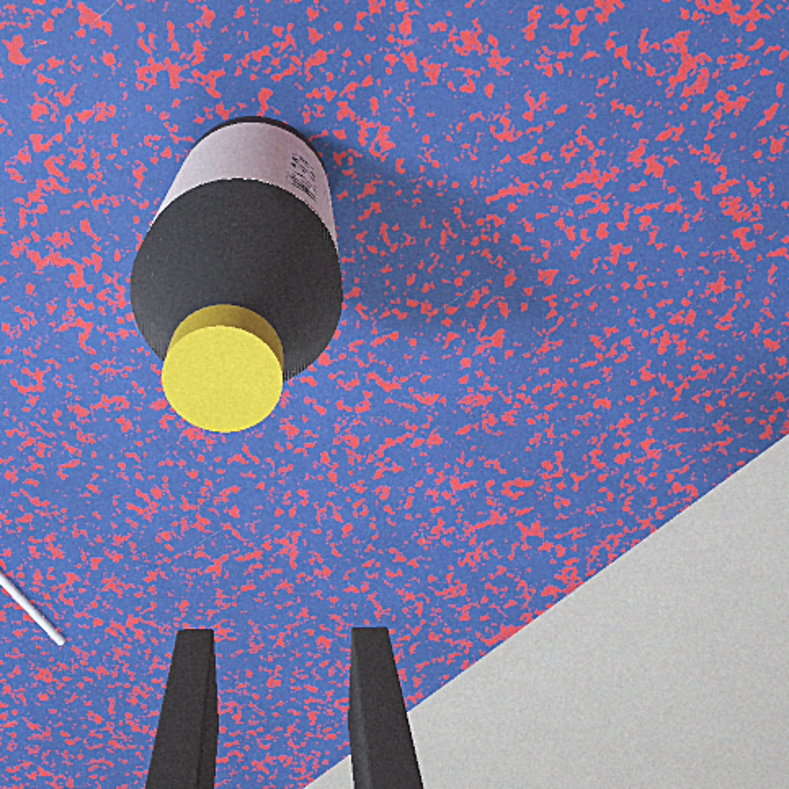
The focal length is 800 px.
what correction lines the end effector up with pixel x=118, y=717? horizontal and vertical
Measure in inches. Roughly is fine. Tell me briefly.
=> 4 inches left and 13 inches down in the gripper frame.
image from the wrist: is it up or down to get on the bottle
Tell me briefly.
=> Shift up.
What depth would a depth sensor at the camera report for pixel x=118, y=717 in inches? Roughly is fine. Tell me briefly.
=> It's roughly 20 inches from the lens.
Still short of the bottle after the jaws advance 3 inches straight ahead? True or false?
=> true
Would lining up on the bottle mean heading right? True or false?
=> false
